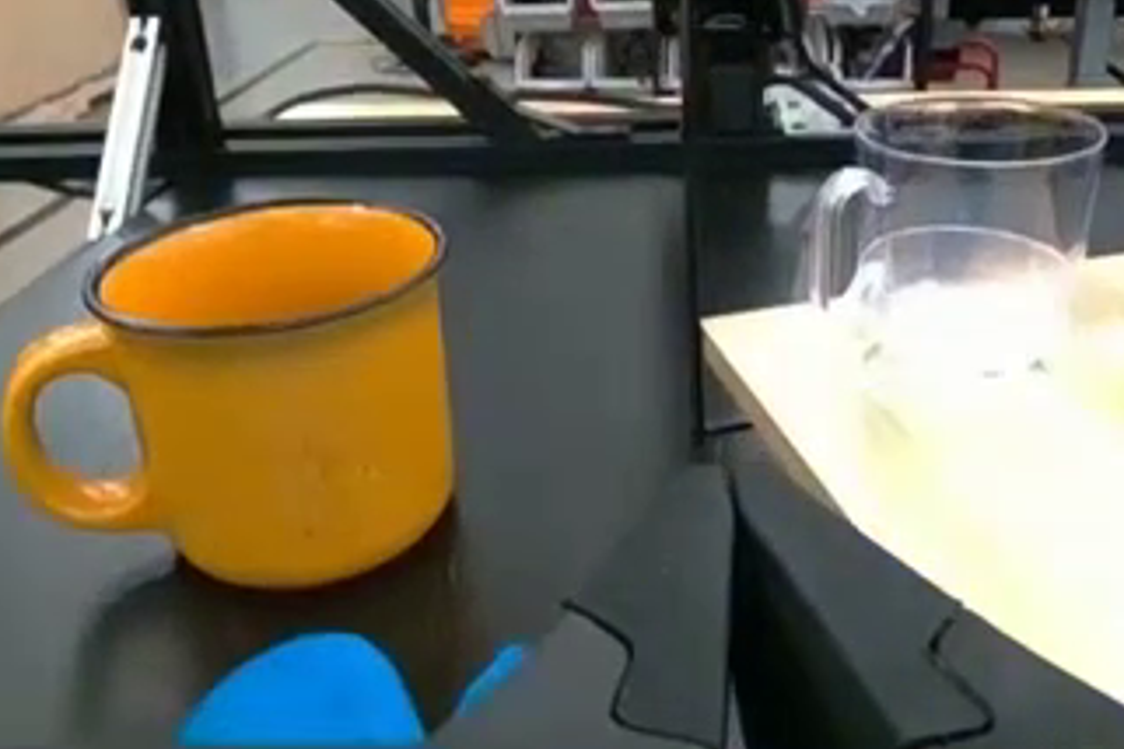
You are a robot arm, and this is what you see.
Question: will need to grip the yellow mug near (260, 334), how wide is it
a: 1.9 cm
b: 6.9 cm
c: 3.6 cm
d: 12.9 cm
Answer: d

